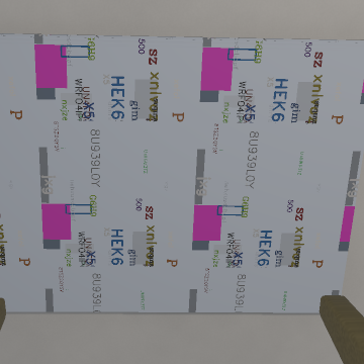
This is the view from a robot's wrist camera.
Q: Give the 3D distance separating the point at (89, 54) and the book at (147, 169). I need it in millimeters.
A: 60
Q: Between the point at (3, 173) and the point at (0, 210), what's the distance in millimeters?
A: 19
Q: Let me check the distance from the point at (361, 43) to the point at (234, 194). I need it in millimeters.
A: 89
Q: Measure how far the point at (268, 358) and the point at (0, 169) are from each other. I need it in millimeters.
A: 183
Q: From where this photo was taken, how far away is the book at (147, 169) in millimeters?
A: 238
